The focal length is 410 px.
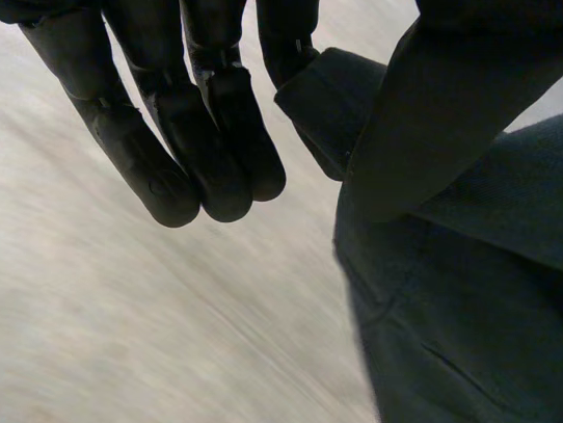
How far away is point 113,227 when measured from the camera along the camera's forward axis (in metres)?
0.567

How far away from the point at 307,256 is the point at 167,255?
219mm

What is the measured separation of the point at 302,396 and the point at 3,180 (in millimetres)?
513

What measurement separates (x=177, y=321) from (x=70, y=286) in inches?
5.83

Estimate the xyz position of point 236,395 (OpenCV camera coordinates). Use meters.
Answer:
(-0.063, 0.256, 0.555)

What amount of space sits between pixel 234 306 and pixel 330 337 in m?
0.160

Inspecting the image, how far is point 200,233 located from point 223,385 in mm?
219

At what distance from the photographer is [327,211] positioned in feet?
2.279

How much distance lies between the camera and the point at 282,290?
624mm

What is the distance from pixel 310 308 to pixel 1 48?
0.596 m

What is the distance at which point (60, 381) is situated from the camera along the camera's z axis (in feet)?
1.605

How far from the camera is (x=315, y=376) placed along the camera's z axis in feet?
1.969

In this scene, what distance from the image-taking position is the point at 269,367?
58.2 centimetres

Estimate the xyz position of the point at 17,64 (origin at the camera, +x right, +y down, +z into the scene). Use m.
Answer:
(-0.386, -0.214, 0.589)

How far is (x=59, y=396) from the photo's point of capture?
48.4cm

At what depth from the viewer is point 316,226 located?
0.678 m

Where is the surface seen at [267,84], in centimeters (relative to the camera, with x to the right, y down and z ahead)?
(-2.5, -22.6, 73.5)

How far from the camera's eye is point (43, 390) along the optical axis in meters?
0.480
